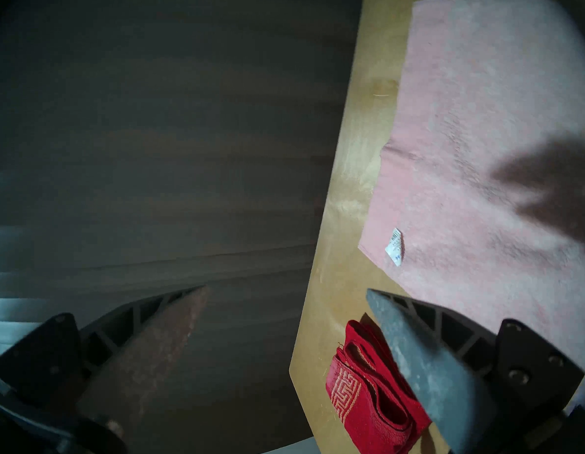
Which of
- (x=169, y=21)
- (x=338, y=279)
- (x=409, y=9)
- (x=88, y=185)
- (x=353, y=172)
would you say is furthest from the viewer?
(x=88, y=185)

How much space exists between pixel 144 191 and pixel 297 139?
2.045 feet

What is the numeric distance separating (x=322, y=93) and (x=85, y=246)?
1.125m

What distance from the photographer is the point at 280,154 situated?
0.951 meters

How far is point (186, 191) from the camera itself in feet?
2.949

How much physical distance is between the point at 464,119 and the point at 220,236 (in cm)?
99.7

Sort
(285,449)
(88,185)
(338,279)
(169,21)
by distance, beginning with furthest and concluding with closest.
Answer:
(285,449) > (88,185) > (169,21) > (338,279)

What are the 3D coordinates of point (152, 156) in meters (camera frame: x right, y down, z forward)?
(-0.487, -0.247, 0.784)

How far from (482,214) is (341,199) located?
235mm

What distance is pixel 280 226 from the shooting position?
3.750 ft

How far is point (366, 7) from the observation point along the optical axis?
0.289m

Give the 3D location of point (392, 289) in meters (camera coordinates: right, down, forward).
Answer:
(0.138, 0.085, 0.323)

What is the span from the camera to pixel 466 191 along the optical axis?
0.210 m

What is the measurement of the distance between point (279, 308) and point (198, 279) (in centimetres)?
55.1

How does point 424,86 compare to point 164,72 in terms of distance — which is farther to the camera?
point 164,72

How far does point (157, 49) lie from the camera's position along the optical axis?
23.95 inches

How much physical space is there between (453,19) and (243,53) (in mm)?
704

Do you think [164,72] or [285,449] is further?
[285,449]

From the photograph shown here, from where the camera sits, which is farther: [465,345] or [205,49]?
[205,49]

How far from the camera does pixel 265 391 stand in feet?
6.708

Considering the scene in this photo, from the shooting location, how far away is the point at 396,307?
0.305ft

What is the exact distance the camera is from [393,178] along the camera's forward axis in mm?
295

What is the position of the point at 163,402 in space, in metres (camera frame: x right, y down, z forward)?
(-1.010, 1.391, 1.647)
